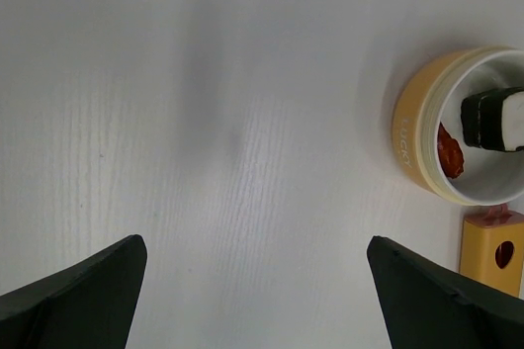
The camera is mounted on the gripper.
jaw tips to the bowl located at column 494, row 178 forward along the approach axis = 0.130 meters.
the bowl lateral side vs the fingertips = Right.
